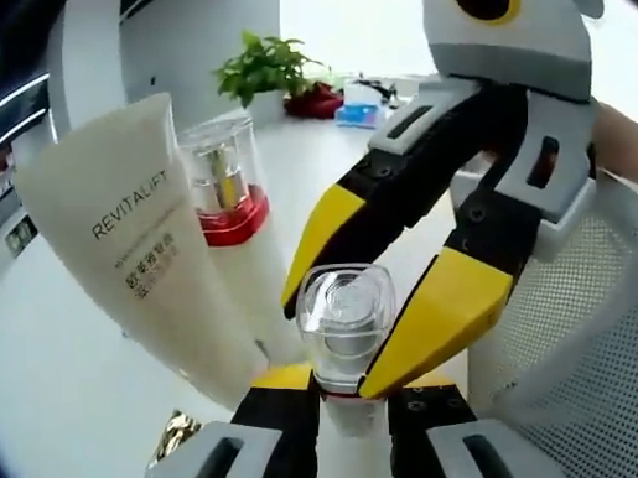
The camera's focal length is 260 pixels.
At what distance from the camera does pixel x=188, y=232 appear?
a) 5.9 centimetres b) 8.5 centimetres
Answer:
b)
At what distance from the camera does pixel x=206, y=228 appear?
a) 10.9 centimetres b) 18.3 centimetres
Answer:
a)
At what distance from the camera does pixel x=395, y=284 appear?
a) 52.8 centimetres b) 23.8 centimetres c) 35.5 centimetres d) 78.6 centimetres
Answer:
b)
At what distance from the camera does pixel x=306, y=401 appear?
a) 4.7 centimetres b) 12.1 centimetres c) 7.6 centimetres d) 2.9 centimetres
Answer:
c)
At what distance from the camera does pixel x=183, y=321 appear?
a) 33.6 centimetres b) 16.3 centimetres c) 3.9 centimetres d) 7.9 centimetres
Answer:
d)
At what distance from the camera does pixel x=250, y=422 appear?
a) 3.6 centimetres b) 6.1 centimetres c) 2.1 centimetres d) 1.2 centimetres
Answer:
b)
